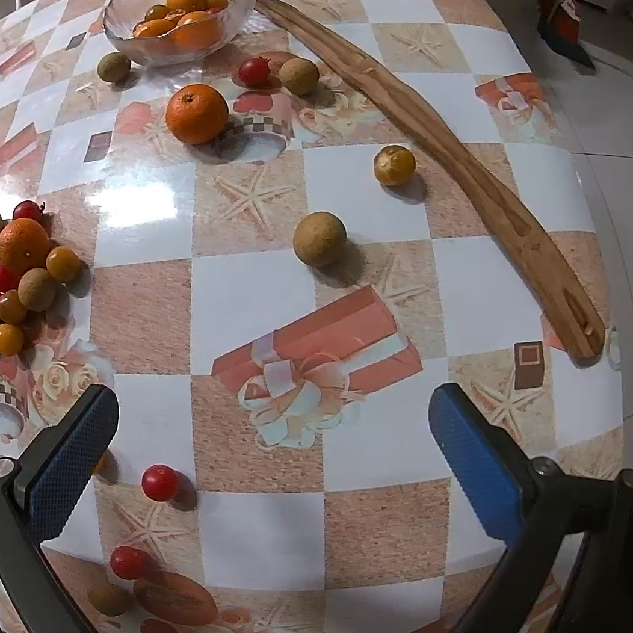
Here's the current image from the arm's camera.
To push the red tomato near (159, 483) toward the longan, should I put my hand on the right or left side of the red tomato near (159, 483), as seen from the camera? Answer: Left.
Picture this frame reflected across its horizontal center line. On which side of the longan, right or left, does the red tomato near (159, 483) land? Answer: Left.
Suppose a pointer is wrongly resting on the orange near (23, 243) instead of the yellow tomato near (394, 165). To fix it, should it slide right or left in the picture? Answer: Right.
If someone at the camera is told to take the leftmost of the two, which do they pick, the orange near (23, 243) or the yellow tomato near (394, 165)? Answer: The orange.
